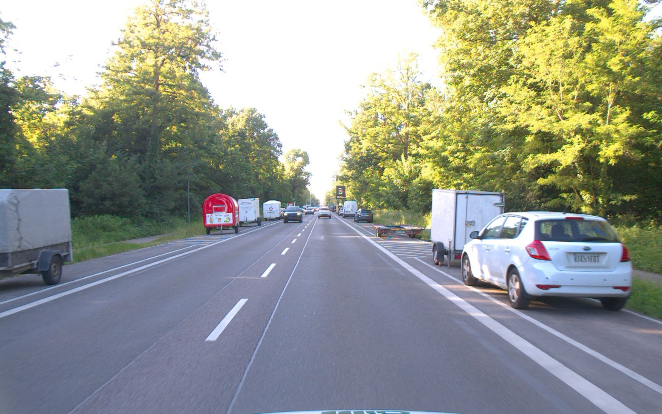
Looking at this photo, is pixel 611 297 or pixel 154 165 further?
pixel 154 165

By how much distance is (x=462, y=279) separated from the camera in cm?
1242

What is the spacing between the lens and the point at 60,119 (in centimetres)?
5674

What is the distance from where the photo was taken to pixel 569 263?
8.30 meters

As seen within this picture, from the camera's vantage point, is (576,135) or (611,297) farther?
(576,135)

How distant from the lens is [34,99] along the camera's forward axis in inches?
950

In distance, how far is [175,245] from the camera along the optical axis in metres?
25.5

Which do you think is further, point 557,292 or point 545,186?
point 545,186

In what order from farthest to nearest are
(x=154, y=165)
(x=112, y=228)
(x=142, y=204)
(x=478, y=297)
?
1. (x=154, y=165)
2. (x=142, y=204)
3. (x=112, y=228)
4. (x=478, y=297)

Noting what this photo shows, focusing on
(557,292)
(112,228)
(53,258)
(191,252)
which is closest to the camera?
(557,292)

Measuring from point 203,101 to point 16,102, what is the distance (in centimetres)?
1836

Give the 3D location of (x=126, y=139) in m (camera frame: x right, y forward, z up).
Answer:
(-17.00, 45.06, 4.91)

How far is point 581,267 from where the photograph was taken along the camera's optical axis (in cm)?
737

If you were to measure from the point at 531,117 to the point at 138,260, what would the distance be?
16667 mm

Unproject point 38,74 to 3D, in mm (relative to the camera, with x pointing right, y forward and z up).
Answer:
(-12631, 23600, 5233)

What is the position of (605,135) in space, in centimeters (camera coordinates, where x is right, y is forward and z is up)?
(1169, 2418, 281)

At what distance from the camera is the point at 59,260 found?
1226cm

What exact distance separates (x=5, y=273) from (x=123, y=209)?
26205mm

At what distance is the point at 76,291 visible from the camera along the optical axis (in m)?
10.9

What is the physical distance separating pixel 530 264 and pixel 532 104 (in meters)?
20.3

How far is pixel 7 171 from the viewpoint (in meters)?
26.1

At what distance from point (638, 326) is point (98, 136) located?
152ft

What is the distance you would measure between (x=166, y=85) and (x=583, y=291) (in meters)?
38.6
